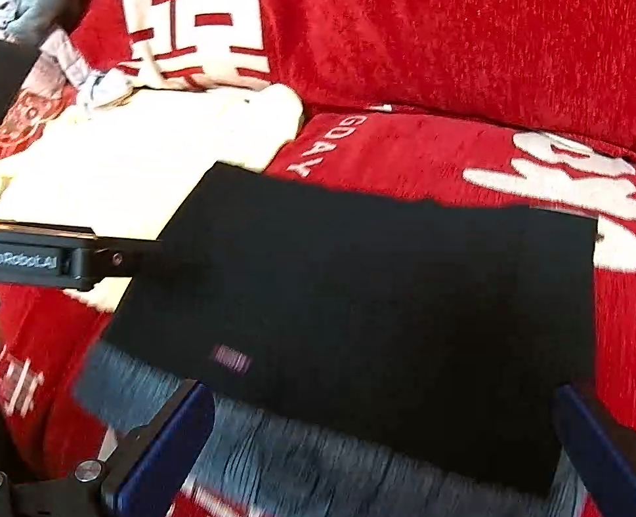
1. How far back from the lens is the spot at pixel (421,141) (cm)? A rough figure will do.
39
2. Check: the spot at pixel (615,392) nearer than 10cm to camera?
No
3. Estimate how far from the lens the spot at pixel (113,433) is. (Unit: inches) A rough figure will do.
10
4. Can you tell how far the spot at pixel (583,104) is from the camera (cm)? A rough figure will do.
30
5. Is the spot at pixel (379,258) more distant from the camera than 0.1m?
Yes
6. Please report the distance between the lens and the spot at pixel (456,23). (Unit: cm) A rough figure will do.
32
